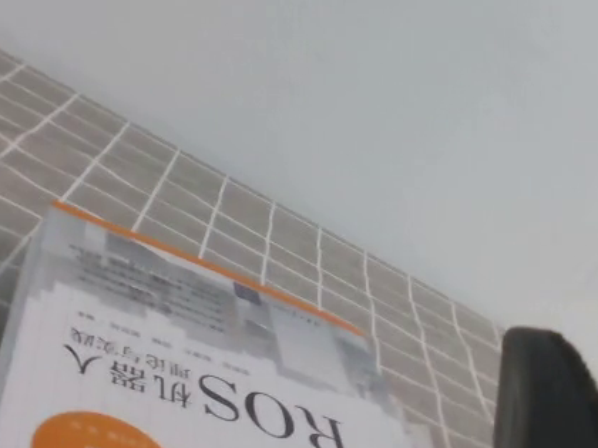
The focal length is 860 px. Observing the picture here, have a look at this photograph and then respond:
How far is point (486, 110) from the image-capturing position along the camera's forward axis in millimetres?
808

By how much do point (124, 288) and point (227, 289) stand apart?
0.069 metres

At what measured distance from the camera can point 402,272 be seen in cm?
86.5

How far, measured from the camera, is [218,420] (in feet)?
1.169

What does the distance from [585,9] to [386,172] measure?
0.771 feet

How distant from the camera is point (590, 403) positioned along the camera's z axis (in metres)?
0.089

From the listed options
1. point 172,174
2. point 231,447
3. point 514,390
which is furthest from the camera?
point 172,174

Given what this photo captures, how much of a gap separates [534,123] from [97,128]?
401mm

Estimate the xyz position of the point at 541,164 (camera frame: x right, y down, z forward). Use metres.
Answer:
(0.232, -0.057, 0.820)

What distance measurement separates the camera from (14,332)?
34.9 centimetres

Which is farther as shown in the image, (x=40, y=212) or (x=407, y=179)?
(x=407, y=179)

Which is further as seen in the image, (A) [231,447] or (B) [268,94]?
(B) [268,94]

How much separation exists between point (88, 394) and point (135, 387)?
0.89 inches

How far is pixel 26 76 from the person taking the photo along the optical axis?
2.593 ft

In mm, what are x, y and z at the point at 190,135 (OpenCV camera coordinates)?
(-105, -85, 838)

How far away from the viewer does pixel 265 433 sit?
0.365m

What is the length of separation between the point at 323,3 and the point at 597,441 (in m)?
0.740

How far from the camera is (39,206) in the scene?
1.886ft

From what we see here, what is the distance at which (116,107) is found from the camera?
32.69 inches

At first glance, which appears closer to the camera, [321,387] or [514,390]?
[514,390]

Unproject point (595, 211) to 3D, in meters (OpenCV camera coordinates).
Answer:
(0.287, -0.012, 0.828)

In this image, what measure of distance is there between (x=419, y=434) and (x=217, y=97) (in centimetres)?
42.1

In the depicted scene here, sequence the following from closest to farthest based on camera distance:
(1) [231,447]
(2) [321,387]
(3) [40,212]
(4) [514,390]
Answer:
(4) [514,390], (1) [231,447], (2) [321,387], (3) [40,212]
